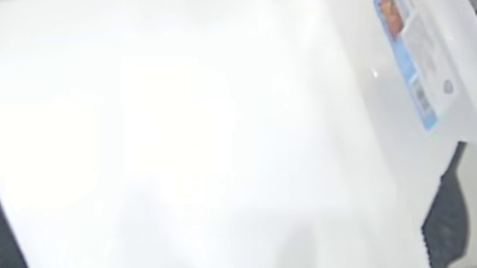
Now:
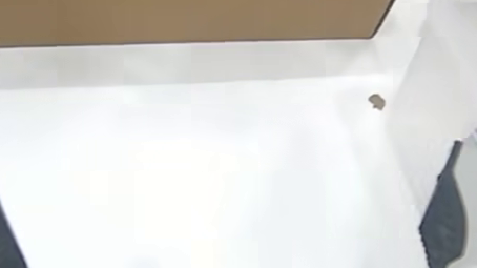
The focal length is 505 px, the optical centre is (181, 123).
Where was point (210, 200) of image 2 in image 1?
[130, 113]
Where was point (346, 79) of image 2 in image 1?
out of view
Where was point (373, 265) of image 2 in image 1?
[321, 163]
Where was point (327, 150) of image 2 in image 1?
[266, 39]
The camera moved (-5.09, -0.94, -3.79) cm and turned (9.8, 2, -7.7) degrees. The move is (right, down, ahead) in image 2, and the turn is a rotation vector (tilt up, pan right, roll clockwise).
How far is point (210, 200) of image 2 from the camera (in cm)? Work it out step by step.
In image 1: (130, 113)
Lens distortion: small
Corrected for the turn = (130, 113) rotated by (-9.8, -2, 7.7) degrees = (107, 192)
Parallax in x = 107 - 210 = -103 px
Pixels from centre = 107 - 181 = -74 px
Depth = (focal length × move right - pixels from centre × move ahead) / parallax = (505 × (-5.09) - (-74) × (-3.79)) / (-103) = (-2570.45 - 280.46) / (-103) = -2850.91 / (-103) = 27.7 cm
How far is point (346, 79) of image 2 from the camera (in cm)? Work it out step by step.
In image 1: out of view, so can't triangulate
Depth ≈ 34.2 cm
